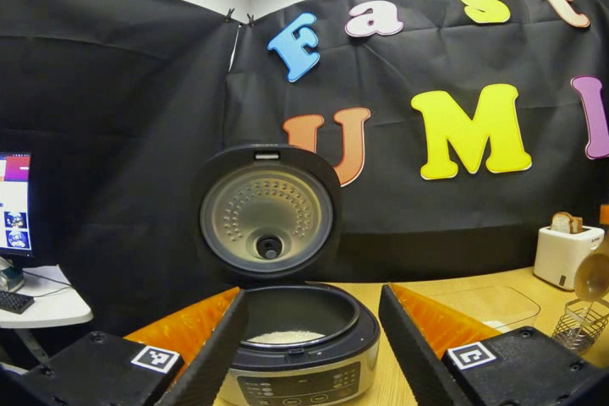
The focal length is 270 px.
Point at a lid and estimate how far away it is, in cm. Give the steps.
Pixel: (268, 189)
Endpoints: (194, 215), (339, 215)
Span in the image = 339 - 194 = 145 px
Actual span ~ 20.9 cm
Depth = focal length * actual span / span in the image = 270 * 20.9 / 145 = 38.9 cm
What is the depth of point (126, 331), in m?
0.62
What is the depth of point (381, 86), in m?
0.79
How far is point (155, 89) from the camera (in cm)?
81.6
